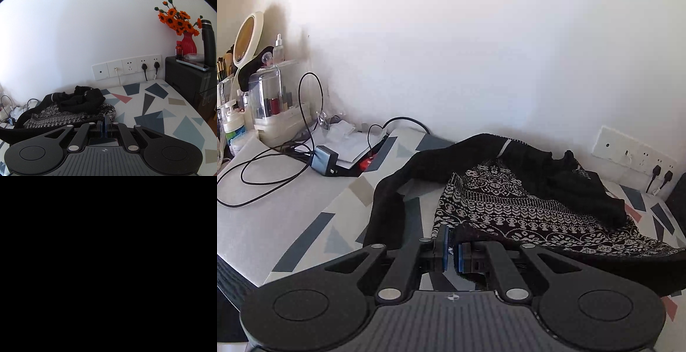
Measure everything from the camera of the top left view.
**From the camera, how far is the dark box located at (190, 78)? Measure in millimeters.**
322 mm

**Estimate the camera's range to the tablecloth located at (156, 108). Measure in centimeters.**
37.5 cm

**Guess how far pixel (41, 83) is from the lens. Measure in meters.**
0.618 m

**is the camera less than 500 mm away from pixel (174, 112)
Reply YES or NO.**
YES

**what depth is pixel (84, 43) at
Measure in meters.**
0.512 m

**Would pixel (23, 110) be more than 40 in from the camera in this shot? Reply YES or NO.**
NO

